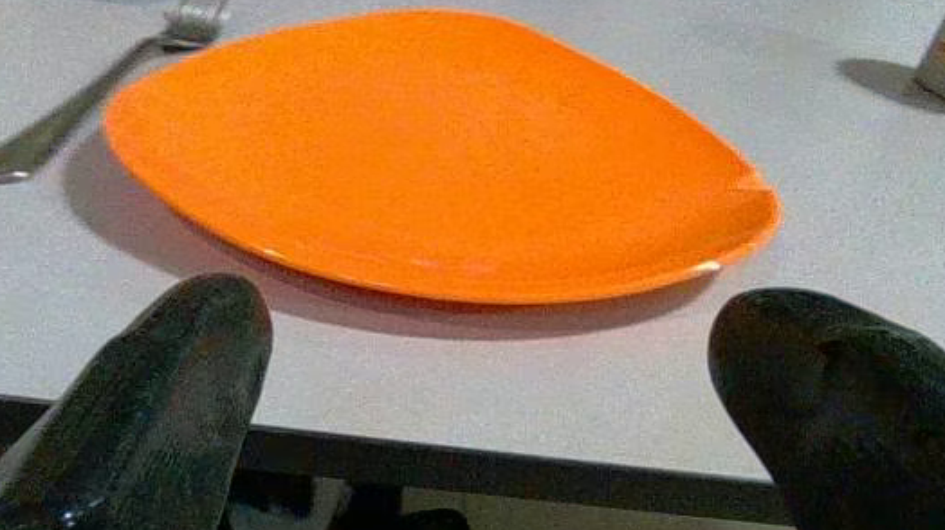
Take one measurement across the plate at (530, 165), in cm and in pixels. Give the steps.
Actual size ≈ 22.9 cm
Edges: (103, 118), (775, 193)
Size in the image = √((775 - 103)² + (193 - 118)²) = 676 px
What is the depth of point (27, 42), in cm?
32.3
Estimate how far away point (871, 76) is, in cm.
44.1
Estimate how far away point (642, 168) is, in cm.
28.8
